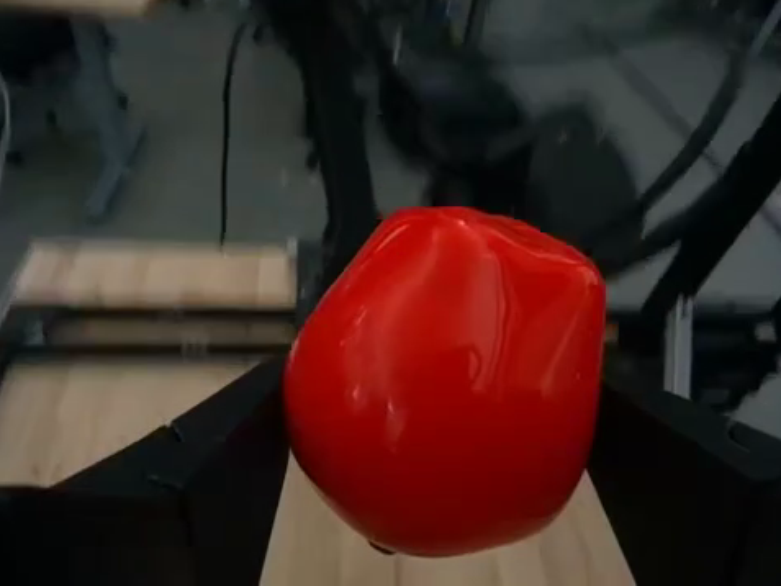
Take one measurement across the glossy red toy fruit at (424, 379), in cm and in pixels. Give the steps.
Actual span ≈ 4.9 cm
Opposite edges: (289, 360), (597, 404)
Span in the image = √((597 - 289)² + (404 - 360)²) = 311 px
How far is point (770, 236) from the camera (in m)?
2.157
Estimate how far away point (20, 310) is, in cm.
55.2
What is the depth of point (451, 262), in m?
0.076
